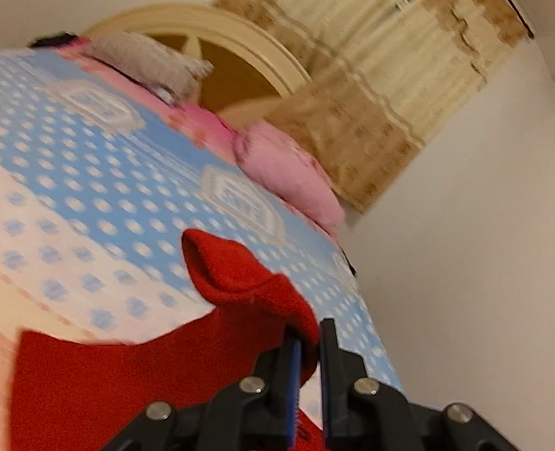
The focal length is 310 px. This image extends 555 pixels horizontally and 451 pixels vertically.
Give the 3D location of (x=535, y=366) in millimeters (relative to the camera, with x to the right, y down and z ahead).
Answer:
(1066, 569, 808)

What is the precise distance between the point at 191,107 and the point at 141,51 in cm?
38.2

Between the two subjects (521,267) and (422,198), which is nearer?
(521,267)

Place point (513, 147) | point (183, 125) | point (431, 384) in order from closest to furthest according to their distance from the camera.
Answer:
point (183, 125)
point (431, 384)
point (513, 147)

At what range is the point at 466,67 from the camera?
4.574 ft

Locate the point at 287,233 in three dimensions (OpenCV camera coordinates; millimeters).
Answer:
(30, 25, 952)

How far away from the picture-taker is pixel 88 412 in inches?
7.88

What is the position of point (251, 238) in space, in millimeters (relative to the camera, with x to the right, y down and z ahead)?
(-66, 32, 750)

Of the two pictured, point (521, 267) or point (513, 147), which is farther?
point (513, 147)

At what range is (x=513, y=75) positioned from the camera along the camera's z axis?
1.383 meters

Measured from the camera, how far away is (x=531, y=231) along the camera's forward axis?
1.113 metres

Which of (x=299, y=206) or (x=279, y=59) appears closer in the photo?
(x=299, y=206)

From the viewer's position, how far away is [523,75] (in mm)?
1331

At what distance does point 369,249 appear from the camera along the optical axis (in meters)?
1.974

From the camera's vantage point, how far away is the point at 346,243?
1.954 metres

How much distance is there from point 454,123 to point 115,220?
1.867m

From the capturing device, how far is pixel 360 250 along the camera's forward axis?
1.968 meters

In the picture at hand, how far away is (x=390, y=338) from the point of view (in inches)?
65.45

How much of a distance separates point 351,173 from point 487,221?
2.728 feet

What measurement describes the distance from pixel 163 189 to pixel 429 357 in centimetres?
147.0

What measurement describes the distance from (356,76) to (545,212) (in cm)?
121.6

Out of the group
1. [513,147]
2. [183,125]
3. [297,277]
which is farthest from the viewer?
[513,147]

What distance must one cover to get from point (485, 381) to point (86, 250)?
1.496 m
